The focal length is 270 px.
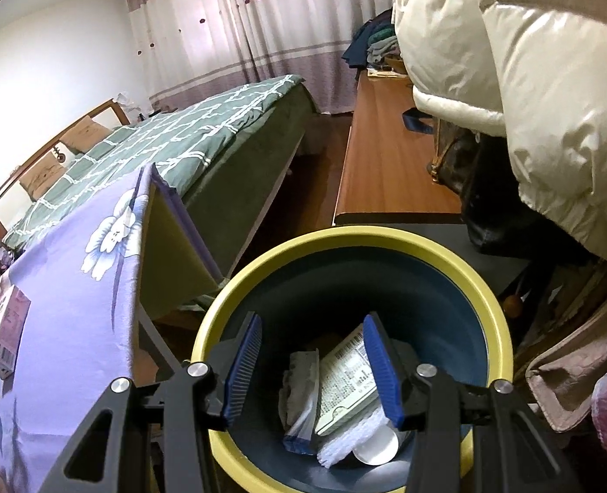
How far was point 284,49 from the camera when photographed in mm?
2143

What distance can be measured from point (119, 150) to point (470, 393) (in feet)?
7.471

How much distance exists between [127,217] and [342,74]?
260.1cm

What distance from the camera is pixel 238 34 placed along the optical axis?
2.080 m

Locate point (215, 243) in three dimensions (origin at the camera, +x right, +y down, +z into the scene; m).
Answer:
(-0.290, -0.010, 0.845)

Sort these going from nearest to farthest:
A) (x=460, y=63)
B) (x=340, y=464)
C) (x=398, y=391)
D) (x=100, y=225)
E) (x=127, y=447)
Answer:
(x=127, y=447)
(x=398, y=391)
(x=460, y=63)
(x=340, y=464)
(x=100, y=225)

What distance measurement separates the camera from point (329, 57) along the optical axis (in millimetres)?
2102

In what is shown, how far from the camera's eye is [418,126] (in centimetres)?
64.9

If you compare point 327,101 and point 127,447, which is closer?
point 127,447

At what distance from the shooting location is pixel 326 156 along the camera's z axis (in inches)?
77.19

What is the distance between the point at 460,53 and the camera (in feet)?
0.420

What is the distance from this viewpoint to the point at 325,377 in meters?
0.268

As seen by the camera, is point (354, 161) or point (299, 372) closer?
point (299, 372)

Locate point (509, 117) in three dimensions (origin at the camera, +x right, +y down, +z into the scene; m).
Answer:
(0.116, -0.074, 0.105)

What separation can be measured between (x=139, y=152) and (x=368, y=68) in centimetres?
155.5

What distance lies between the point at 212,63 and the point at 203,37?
1.203 ft

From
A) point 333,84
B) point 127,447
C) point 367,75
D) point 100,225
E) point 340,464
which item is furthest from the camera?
point 333,84

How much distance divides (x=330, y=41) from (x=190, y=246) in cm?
250.9

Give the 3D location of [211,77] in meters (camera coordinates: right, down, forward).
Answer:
(-1.049, -1.902, 2.448)

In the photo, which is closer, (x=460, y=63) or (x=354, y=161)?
(x=460, y=63)

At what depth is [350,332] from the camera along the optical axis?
12.01 inches

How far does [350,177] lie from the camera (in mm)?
548
